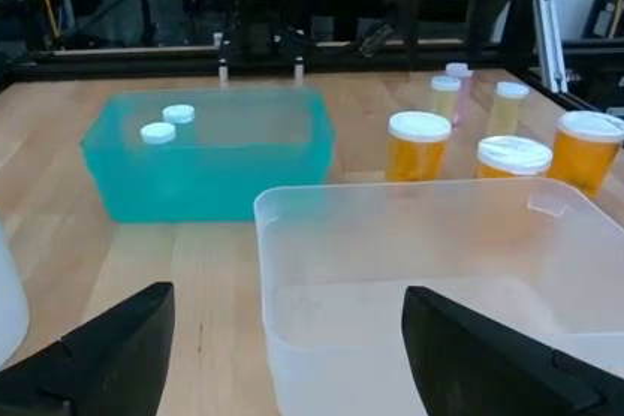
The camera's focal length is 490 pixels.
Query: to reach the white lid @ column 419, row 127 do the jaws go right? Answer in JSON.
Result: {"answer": true}
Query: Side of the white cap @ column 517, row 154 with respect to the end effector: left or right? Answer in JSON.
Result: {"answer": "right"}
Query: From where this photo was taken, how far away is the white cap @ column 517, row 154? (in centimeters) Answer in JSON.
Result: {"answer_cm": 32.3}
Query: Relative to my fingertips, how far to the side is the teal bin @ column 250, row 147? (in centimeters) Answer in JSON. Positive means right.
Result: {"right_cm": -0.8}
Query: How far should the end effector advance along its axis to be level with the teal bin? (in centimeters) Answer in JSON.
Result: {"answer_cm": 25.1}
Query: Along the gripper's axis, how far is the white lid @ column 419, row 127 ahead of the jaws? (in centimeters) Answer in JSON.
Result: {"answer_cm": 27.5}
